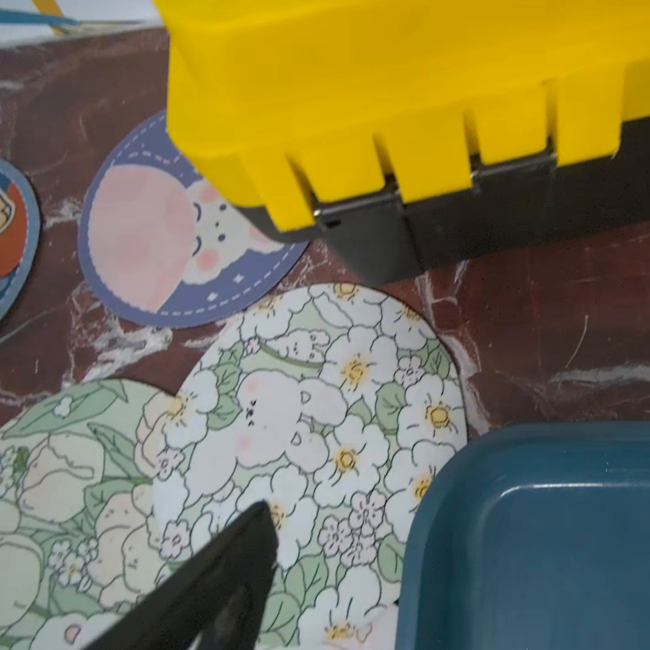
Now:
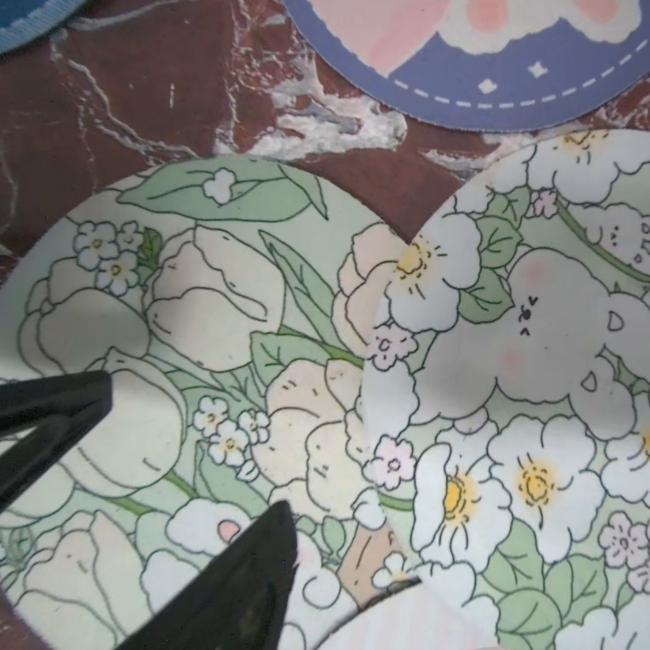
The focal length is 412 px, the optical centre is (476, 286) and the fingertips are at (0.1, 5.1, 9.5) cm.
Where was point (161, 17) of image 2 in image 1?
[30, 327]
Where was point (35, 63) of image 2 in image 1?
out of view
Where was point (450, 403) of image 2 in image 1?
[208, 485]
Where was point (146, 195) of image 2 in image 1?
[19, 428]
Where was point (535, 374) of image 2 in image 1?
[260, 446]
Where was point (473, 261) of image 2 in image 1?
[214, 393]
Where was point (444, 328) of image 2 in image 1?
[200, 439]
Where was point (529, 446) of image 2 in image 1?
[264, 494]
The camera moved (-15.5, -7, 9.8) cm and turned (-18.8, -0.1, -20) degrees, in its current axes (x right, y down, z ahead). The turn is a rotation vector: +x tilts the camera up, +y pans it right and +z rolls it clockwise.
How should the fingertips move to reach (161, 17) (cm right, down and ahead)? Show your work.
Same point in image 1: (30, 327)
Lens distortion: small
With the camera's turn undone = (30, 327) rotated by (18.8, 0.1, 20) degrees = (31, 21)
Shift in x = 31 - 161 = -130 px
Pixels from centre = 31 - 476 = -445 px
Depth = (focal length · move right - pixels from centre · move ahead) / shift = (412 · (-15.5) - (-445) · 9.8) / (-130) = (-6386 - (-4361)) / (-130) = -2025 / (-130) = 15.6 cm
Right of the camera ≈ -12.0 cm
Down from the camera ≈ -9.5 cm
Offset = (right, down, depth) - fingertips = (-12.0, -9.5, 15.6) - (0.1, 5.1, 9.5) = (-12.1, -14.6, 6.1) cm
Is that point where the fingertips would close? no
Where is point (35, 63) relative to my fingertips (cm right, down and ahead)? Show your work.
Same point in image 1: out of view, so can't triangulate
Depth ≈ 15.1 cm
Right of the camera ≈ -16.2 cm
Down from the camera ≈ -7.7 cm
Offset = (right, down, depth) - fingertips = (-16.2, -7.7, 15.1) - (0.1, 5.1, 9.5) = (-16.3, -12.8, 5.6) cm
Is that point where the fingertips would close? no
